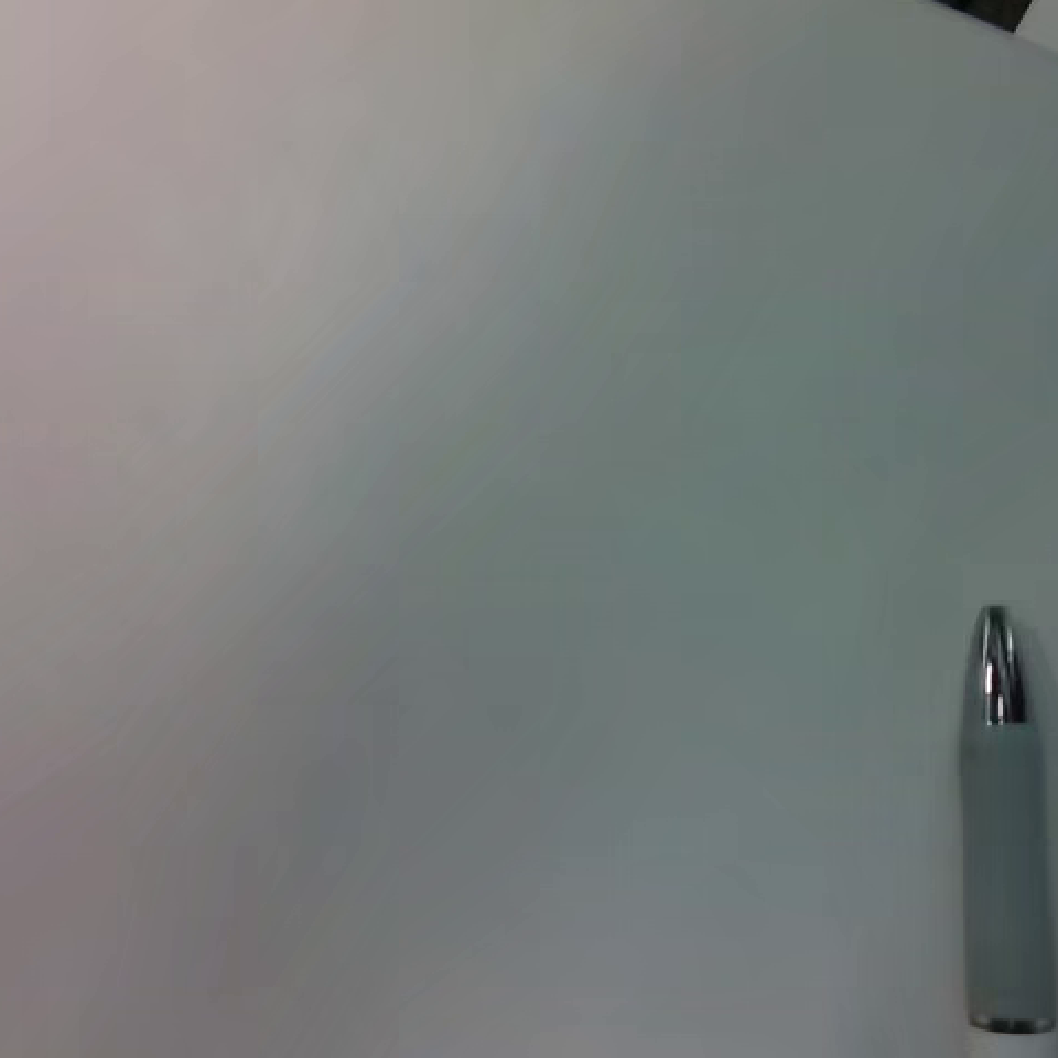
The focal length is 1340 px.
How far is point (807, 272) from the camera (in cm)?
20.4
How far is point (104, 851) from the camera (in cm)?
21.6
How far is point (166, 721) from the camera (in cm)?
21.6
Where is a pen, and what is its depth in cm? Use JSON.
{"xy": [1003, 829], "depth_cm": 18.8}
